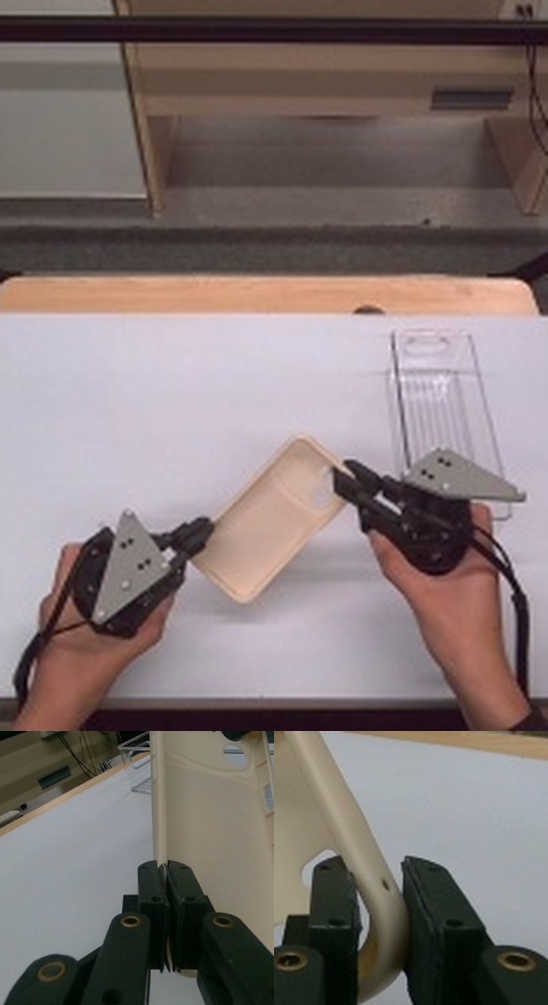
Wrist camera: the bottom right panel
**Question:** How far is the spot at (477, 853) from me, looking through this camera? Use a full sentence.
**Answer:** The range from the camera to the spot at (477, 853) is 31.6 centimetres.

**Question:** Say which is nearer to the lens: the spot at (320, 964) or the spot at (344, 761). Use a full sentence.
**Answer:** Of the spot at (320, 964) and the spot at (344, 761), the one in front from the camera's view is the spot at (320, 964).

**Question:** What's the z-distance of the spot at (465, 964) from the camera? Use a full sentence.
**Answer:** In camera coordinates, the spot at (465, 964) has a depth of 7.8 centimetres.

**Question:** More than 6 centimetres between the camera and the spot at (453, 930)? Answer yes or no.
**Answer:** yes

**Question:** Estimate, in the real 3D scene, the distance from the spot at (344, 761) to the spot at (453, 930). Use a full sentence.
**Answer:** The distance from the spot at (344, 761) to the spot at (453, 930) is 40.3 centimetres.

